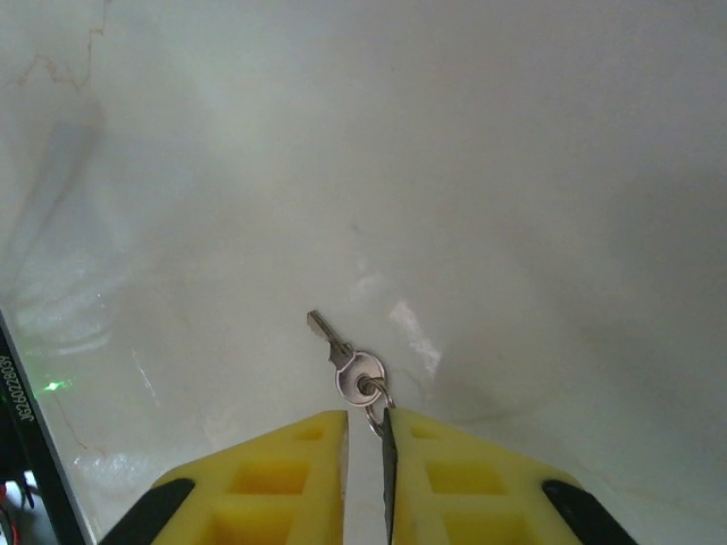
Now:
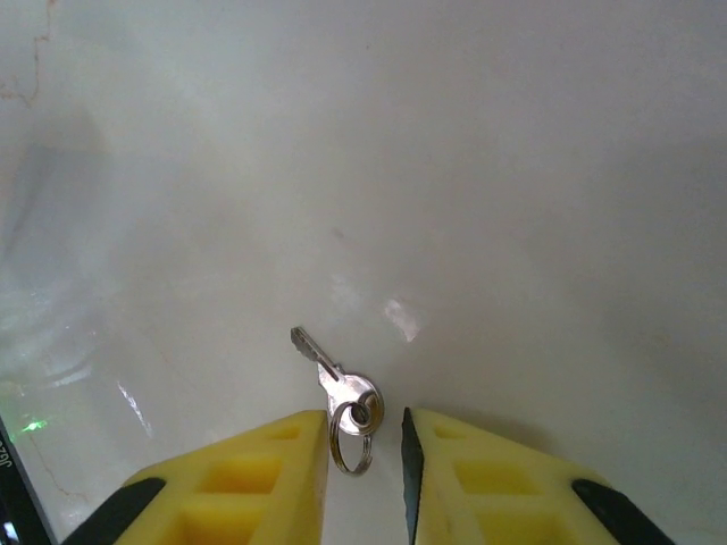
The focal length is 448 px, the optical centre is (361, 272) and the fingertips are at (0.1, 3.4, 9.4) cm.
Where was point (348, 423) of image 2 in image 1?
[355, 395]
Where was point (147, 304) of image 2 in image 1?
[172, 282]
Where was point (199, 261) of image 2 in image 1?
[225, 245]
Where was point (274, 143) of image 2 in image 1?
[299, 143]
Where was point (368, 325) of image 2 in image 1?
[377, 311]
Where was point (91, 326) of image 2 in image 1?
[117, 297]
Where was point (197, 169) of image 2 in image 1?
[226, 161]
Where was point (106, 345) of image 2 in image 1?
[129, 317]
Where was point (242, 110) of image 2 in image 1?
[271, 111]
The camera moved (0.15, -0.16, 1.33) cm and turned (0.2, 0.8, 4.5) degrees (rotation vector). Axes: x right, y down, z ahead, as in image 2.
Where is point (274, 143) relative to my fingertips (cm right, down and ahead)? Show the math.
Match in image 1: (299, 143)
Lens distortion: small
Corrected for the turn = (299, 143) rotated by (-0.2, -0.8, -4.5) degrees = (283, 150)
Shift in x = 283 - 274 = 9 px, too small to triangulate
Depth by eye ~ 10.8 cm
Right of the camera = (x - centre x) * depth / focal length = (274 - 361) * 10.8 / 448 = -2.1 cm
Down from the camera = (y - centre y) * depth / focal length = (143 - 272) * 10.8 / 448 = -3.1 cm
From the fingertips = (right, down, depth) - fingertips = (-2.1, -3.1, 10.8) - (0.1, 3.4, 9.4) = (-2.2, -6.5, 1.4) cm
If I closed now, would that point be between the fingertips? no
